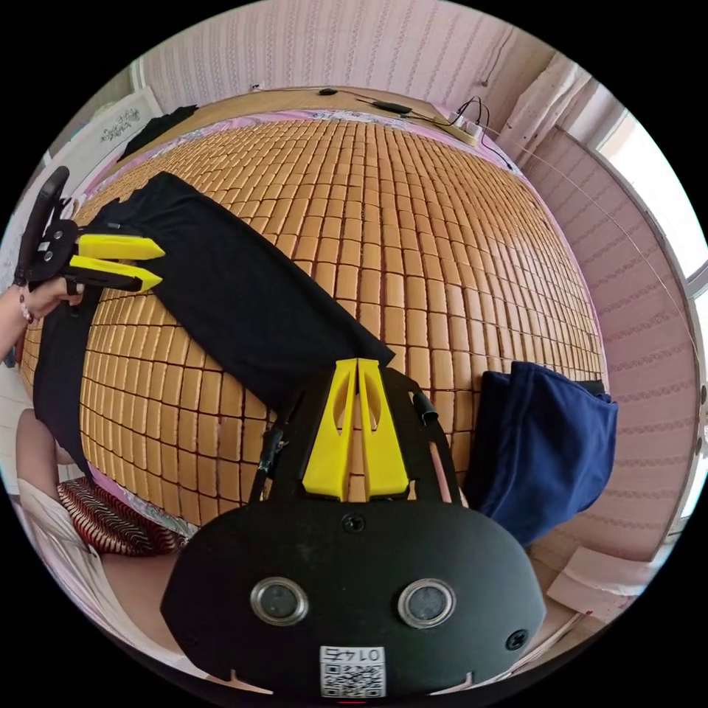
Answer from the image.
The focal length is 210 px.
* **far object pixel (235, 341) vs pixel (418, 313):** Pixel (418, 313).
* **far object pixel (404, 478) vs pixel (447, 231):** Pixel (447, 231).
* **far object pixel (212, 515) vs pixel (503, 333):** Pixel (503, 333).
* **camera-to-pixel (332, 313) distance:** 7.0 inches.
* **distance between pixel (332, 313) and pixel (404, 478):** 5.8 inches.
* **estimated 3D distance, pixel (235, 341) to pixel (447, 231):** 11.2 inches.
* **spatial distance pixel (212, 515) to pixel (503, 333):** 13.9 inches.
